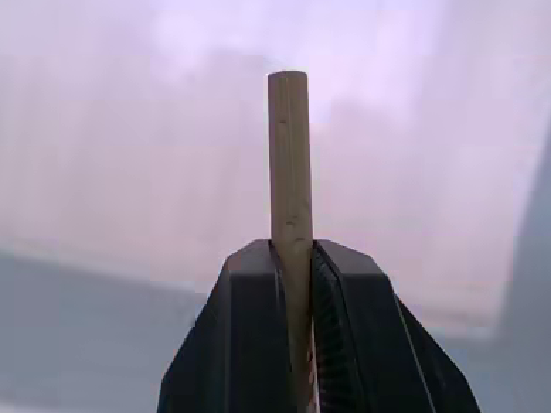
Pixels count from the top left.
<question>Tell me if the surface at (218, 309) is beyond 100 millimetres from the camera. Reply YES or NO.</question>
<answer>NO.</answer>
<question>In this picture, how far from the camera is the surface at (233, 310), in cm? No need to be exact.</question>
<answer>Around 7 centimetres.</answer>
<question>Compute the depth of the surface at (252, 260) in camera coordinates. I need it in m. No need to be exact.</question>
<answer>Around 0.09 metres.</answer>
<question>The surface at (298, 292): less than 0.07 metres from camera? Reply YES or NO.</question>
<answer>NO.</answer>
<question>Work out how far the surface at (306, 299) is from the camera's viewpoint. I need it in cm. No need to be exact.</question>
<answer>Around 10 centimetres.</answer>
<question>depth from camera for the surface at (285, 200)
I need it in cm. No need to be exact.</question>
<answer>Around 10 centimetres.</answer>
